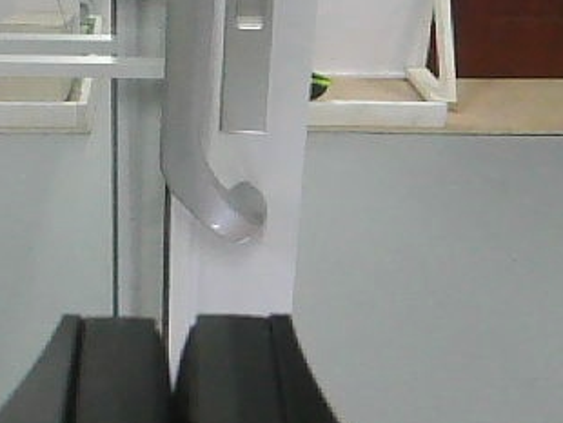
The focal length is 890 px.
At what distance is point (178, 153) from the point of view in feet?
1.58

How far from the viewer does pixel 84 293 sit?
57.5 centimetres

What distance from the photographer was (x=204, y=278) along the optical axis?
0.54 m

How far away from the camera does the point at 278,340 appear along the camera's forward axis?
0.343 ft

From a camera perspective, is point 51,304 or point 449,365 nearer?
point 51,304

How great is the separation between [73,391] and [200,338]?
0.02 m

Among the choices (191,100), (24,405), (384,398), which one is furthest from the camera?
(384,398)

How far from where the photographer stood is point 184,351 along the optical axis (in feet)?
0.34

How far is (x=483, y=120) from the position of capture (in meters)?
2.99

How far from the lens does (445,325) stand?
6.114 feet

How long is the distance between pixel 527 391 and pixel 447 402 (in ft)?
0.52

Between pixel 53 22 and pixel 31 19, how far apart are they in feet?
0.04

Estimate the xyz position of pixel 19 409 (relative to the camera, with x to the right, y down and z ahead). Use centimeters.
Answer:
(-2.7, 2.1, 9.3)

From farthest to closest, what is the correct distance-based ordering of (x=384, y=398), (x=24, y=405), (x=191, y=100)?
(x=384, y=398) → (x=191, y=100) → (x=24, y=405)

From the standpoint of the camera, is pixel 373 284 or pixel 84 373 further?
pixel 373 284

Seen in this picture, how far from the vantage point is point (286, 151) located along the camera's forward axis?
1.707 ft

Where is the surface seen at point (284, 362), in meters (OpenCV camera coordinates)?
(0.000, 0.017, 0.101)

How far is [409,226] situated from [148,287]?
1.76m

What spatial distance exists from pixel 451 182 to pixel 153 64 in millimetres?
2112

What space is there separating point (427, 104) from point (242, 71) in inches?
96.42

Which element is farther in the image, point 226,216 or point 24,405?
point 226,216

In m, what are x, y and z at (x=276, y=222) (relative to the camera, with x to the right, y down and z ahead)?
(-0.003, 0.006, 0.546)

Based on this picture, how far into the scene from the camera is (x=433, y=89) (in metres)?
3.11
